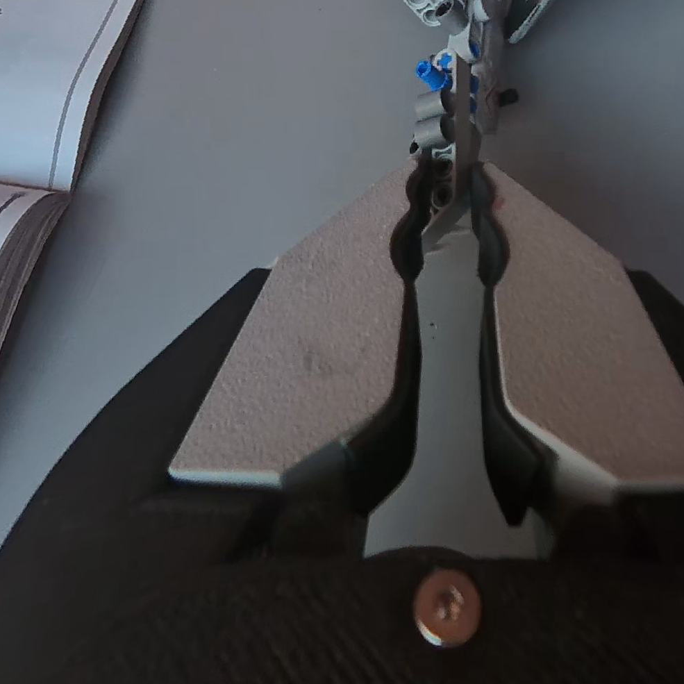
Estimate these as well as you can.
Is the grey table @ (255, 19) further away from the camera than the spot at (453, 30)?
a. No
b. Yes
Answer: b
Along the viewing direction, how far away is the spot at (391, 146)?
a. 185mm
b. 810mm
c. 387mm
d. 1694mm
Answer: a
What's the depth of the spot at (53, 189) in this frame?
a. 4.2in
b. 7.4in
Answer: b
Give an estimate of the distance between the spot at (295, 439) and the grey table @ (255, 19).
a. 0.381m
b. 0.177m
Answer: b
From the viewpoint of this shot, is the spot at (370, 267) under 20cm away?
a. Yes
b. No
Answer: a
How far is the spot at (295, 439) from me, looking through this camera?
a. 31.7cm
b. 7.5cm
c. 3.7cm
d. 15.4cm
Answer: b
